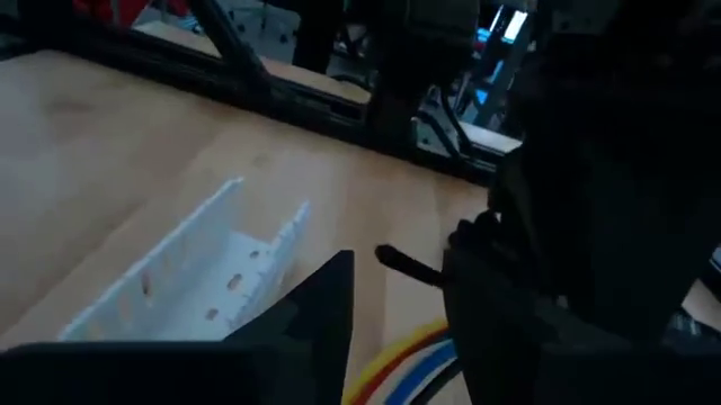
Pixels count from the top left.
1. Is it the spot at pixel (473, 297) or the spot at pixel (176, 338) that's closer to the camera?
the spot at pixel (473, 297)
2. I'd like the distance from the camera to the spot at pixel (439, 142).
410 millimetres
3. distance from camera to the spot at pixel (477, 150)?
439 millimetres
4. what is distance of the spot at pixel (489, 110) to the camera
2112 millimetres
